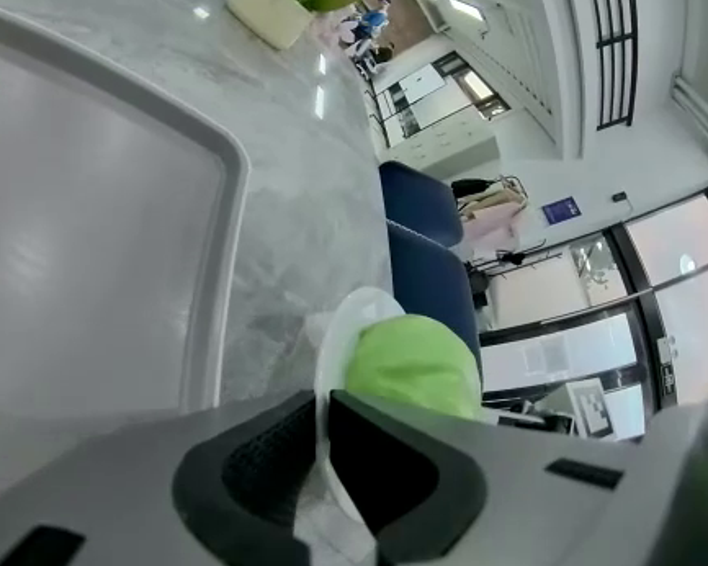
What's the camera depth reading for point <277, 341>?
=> Approximately 16.9 cm
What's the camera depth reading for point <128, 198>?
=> Approximately 9.3 cm
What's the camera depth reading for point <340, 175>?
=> Approximately 32.6 cm
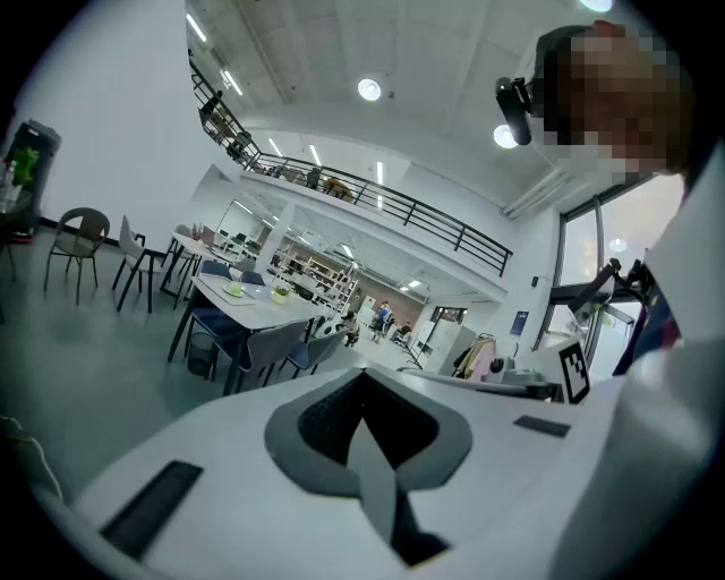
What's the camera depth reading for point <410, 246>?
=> Approximately 343.7 cm
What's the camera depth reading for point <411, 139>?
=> Approximately 333.4 cm
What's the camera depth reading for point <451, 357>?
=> Approximately 358.4 cm
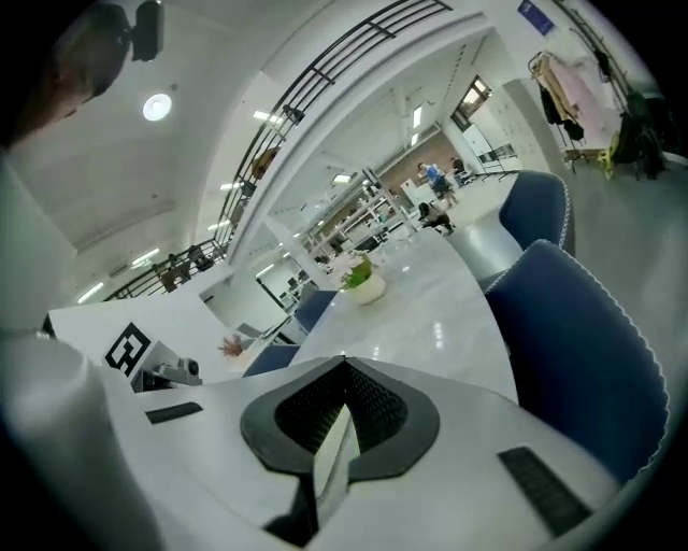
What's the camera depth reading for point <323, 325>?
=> Approximately 71.9 cm
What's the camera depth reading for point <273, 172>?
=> Approximately 241.2 cm
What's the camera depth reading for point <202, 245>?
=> Approximately 416.8 cm
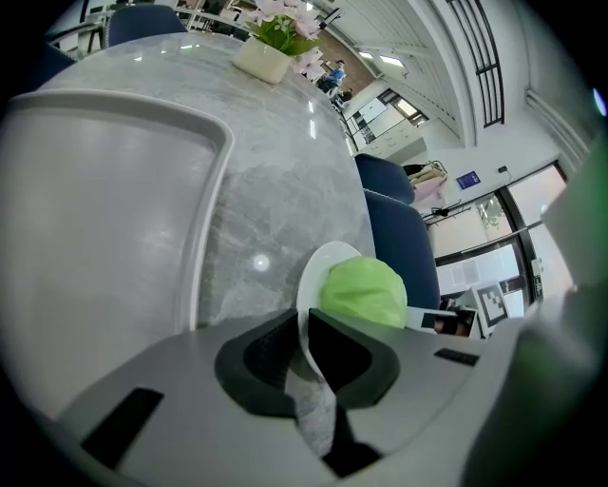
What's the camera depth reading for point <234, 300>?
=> Approximately 9.0 cm
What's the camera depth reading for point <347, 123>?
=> Approximately 453.4 cm
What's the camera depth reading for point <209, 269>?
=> Approximately 8.6 cm
